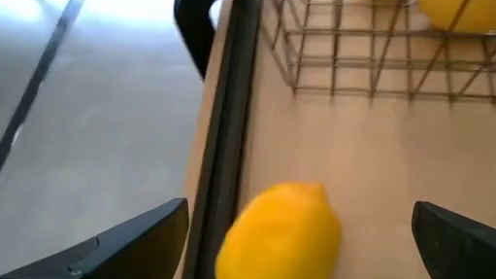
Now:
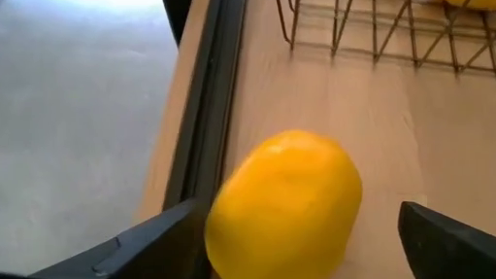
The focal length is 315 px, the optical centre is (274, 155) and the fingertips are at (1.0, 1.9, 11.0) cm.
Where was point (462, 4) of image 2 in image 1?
[448, 29]
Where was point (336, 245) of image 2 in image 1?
[319, 274]
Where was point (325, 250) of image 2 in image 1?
out of view
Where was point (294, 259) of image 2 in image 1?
out of view
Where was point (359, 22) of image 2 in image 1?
[357, 61]
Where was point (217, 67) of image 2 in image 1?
[229, 121]
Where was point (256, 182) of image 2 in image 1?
[252, 230]
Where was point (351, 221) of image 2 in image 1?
[334, 255]
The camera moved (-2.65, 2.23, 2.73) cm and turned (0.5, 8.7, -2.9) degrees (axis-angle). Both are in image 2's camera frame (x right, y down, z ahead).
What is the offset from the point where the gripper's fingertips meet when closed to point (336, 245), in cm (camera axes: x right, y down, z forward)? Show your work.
In image 1: (319, 274)
Lens distortion: small
Corrected for the turn = (319, 274) rotated by (-0.5, -8.7, 2.9) degrees = (265, 277)
Parallax in x = 265 - 336 = -71 px
Pixels from centre = 265 - 274 = -9 px
Depth = (focal length * move right - pixels from centre * move ahead) / parallax = (315 * (-2.65) - (-9) * 2.73) / (-71) = (-834.75 - (-24.57)) / (-71) = -810.18 / (-71) = 11.4 cm
Right of the camera = (x - centre x) * depth / focal length = (336 - 274) * 11.4 / 315 = 2.2 cm
Down from the camera = (y - centre y) * depth / focal length = (245 - 155) * 11.4 / 315 = 3.3 cm
From the fingertips = (right, down, depth) - fingertips = (2.2, 3.3, 11.4) - (1.0, 1.9, 11.0) = (1.2, 1.4, 0.4) cm
Between the fingers? maybe
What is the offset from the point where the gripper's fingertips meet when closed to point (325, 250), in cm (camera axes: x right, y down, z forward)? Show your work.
In image 1: out of view, so can't triangulate
Depth by eye: about 10.7 cm
Right of the camera = (x - centre x) * depth / focal length = (325 - 274) * 10.7 / 315 = 1.7 cm
Down from the camera = (y - centre y) * depth / focal length = (250 - 155) * 10.7 / 315 = 3.2 cm
From the fingertips = (right, down, depth) - fingertips = (1.7, 3.2, 10.7) - (1.0, 1.9, 11.0) = (0.7, 1.3, -0.3) cm
Between the fingers? maybe
